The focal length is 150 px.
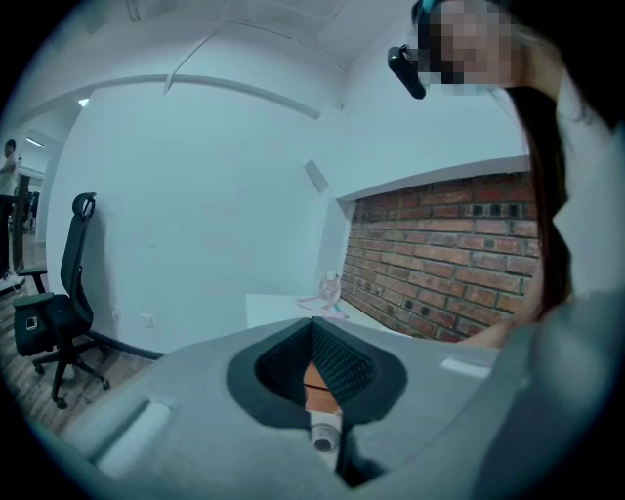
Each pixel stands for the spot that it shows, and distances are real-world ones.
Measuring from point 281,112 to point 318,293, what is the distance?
1350 millimetres

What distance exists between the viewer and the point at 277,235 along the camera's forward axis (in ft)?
3.12

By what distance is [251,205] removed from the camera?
2.831ft

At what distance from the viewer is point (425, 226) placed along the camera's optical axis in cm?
54.8

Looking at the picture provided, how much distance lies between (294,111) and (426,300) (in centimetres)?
147.8

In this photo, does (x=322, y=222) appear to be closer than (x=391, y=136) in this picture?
No

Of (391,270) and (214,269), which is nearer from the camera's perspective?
(391,270)

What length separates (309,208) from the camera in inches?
40.50

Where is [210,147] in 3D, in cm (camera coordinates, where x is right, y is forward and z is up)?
(-63.7, 70.9, 63.0)

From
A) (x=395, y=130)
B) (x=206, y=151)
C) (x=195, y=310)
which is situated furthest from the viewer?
(x=195, y=310)

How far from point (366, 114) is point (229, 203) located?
1061 millimetres

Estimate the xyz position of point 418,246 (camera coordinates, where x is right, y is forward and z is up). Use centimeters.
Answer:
(46.7, 56.8, 0.7)

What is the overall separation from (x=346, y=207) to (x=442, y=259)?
0.69 metres

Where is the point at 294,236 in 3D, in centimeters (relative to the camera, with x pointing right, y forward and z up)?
(-12.2, 99.9, 7.8)

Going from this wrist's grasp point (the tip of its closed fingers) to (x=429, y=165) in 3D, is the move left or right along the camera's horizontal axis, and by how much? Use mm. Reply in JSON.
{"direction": "right", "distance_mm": 419}

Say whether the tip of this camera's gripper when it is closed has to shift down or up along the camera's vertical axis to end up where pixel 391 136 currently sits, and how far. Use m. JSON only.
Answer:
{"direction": "up", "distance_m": 0.608}

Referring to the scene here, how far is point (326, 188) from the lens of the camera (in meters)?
0.98

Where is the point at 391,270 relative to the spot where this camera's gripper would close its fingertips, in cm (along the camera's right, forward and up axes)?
(38.4, 56.8, -5.5)

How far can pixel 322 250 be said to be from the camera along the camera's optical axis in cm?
95.7

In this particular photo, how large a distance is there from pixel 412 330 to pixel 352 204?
84.4 centimetres

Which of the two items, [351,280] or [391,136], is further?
[351,280]

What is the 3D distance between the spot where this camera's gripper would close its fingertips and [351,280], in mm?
864

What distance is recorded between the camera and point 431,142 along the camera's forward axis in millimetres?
396

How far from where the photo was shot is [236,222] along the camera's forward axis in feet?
2.74

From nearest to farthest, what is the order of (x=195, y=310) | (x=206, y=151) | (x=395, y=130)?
(x=395, y=130) < (x=206, y=151) < (x=195, y=310)

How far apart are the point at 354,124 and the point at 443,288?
44.75 inches

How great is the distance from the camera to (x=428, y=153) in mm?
412
